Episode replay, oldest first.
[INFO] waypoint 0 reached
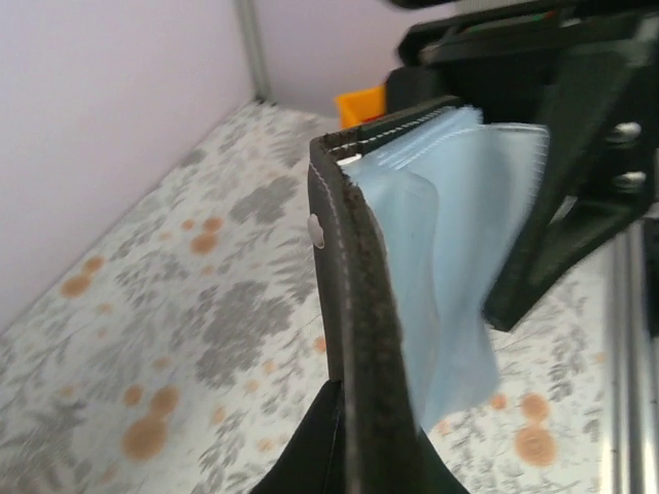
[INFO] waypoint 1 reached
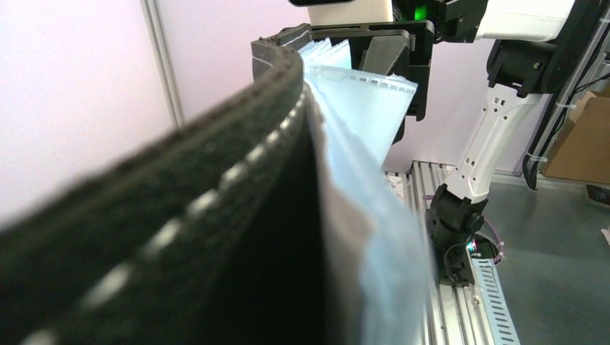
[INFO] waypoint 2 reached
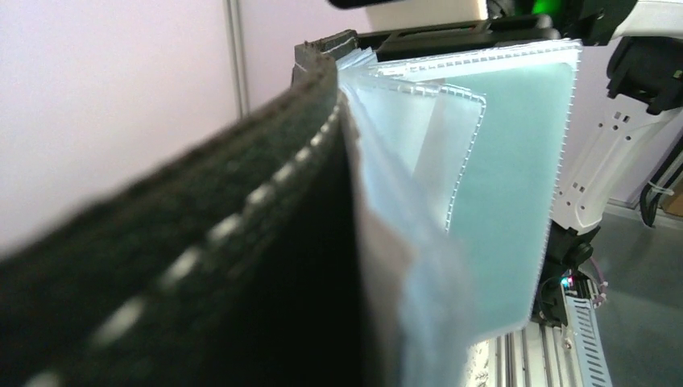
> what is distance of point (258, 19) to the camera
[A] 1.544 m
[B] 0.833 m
B
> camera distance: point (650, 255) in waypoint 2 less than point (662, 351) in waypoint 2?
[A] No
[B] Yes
A
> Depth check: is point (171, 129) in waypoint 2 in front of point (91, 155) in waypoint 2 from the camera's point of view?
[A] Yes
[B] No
B
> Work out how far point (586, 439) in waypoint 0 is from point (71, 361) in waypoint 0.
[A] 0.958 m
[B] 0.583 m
B
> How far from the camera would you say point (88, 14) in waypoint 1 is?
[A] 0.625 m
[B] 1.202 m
A
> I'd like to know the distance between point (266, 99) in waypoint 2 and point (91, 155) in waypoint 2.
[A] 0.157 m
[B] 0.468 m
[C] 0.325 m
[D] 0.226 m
B
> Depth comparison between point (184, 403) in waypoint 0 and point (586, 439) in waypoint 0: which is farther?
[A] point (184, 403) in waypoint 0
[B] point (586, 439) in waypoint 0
A
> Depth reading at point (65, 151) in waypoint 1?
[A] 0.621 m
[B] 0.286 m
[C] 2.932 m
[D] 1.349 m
A
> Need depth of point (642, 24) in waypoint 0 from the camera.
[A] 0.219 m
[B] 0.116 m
B
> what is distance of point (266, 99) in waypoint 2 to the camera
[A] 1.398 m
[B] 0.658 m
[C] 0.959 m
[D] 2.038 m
C
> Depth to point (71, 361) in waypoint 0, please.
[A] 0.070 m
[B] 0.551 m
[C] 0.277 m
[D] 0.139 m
B
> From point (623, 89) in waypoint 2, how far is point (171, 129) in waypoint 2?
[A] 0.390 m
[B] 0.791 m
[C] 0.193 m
B
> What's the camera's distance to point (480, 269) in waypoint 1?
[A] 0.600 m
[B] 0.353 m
A
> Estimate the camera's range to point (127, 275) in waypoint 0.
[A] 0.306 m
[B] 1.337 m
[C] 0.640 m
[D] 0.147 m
C
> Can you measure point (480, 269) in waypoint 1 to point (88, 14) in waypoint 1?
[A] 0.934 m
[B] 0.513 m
A
